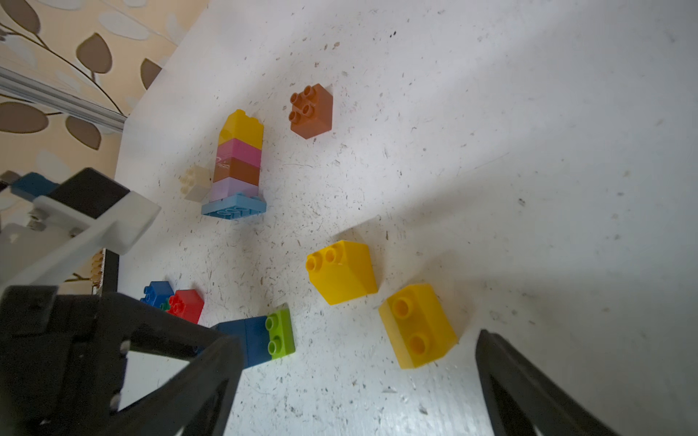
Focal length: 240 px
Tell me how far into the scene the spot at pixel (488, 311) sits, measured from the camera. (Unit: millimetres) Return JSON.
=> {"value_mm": 129}
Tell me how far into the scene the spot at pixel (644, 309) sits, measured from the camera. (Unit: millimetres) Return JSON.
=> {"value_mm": 99}
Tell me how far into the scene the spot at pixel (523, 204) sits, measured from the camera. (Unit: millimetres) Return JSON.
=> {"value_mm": 128}
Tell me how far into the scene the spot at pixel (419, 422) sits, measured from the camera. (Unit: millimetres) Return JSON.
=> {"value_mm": 137}
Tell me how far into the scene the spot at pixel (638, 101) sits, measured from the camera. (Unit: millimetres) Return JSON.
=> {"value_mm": 111}
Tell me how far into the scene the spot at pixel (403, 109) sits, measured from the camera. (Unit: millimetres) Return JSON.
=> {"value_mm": 179}
